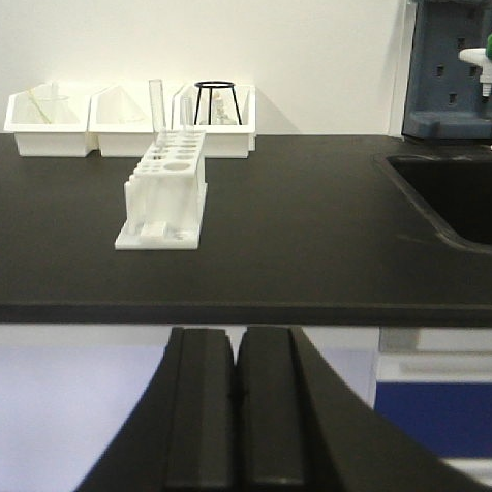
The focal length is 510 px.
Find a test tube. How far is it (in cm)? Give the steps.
Position in the image: (155, 103)
Edge pixels: (155, 79), (160, 142)
Size in pixels = √((160 − 155)² + (142 − 79)²) = 63 px
Actual size ≈ 8.8 cm
Depth = focal length × actual size ÷ size in pixels = 510 × 8.8 ÷ 63 = 71.2 cm
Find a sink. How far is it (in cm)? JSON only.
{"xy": [482, 203], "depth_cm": 99.3}
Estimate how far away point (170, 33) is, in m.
1.107
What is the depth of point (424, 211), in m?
0.721
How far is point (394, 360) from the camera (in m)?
0.535
